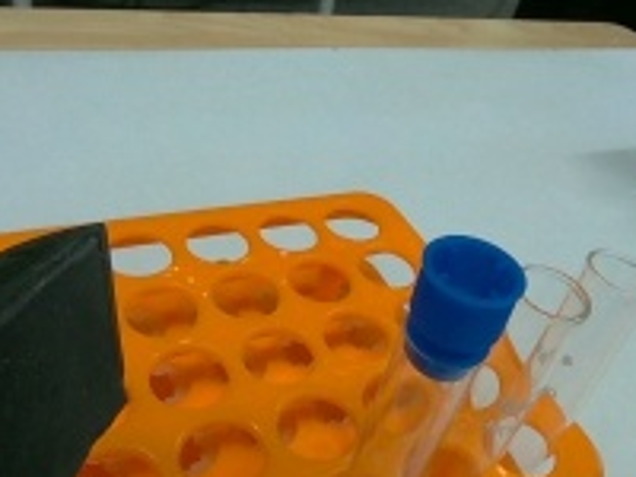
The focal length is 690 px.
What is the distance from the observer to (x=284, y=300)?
194 millimetres

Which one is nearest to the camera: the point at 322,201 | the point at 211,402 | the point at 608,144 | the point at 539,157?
the point at 211,402

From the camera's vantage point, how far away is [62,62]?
36.5 centimetres

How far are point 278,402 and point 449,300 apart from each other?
8.0 cm

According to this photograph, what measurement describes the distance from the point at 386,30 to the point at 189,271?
39.8 centimetres

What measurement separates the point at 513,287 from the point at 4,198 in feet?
0.753

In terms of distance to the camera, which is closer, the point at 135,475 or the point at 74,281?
the point at 74,281

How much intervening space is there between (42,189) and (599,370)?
0.735 feet

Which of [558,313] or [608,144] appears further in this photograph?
[608,144]

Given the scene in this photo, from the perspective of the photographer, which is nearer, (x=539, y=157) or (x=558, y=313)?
(x=558, y=313)

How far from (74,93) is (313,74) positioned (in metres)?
0.135

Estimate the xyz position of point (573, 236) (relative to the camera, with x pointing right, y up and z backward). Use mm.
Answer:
(127, 1, -331)

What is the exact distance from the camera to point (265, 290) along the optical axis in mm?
200

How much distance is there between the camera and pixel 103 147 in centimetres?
31.5

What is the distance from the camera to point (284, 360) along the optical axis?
7.39 inches

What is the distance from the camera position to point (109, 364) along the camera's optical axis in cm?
8.9

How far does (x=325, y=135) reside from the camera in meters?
0.360

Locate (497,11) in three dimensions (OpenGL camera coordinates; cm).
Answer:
(66.4, 83.9, -247.9)

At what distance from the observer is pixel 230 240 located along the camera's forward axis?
0.283 m

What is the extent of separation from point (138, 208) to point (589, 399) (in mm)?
191

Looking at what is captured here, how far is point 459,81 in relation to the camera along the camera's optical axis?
0.447 metres

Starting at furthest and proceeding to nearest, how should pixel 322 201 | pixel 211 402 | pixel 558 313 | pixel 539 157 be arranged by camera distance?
pixel 539 157
pixel 322 201
pixel 211 402
pixel 558 313

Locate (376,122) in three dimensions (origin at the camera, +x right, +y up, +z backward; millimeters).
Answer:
(33, 64, -381)
